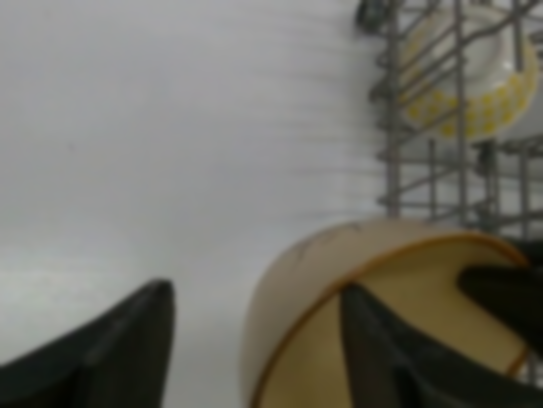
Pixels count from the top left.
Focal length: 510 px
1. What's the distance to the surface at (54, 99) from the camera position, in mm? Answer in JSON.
{"result_mm": 421}
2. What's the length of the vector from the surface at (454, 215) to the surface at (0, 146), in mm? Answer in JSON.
{"result_mm": 395}
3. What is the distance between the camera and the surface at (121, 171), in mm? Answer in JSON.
{"result_mm": 422}
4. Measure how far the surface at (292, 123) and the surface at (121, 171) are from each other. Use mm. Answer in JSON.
{"result_mm": 158}
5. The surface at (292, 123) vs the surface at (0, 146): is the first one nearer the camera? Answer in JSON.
{"result": false}
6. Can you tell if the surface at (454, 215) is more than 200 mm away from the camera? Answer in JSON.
{"result": true}
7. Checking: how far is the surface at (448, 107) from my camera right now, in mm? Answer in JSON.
{"result_mm": 413}
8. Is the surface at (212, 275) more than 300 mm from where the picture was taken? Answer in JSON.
{"result": true}
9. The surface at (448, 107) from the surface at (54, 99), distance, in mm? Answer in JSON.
{"result_mm": 318}
